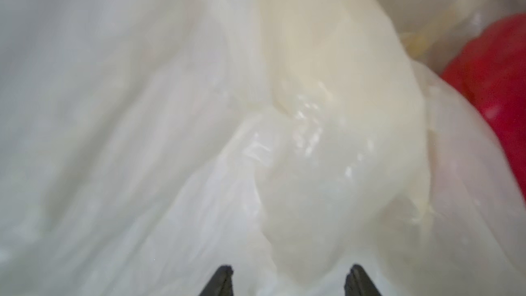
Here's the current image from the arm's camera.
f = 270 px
Is the gripper going to be short of the bag @ <77, 146> even after moving 9 in in the direction it points? No.
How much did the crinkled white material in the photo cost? The photo can't show what the white material cost.
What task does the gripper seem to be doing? Handling thin white plastic
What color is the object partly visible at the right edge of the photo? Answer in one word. Red
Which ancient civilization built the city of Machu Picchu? Machu Picchu was built by the Inca civilization.
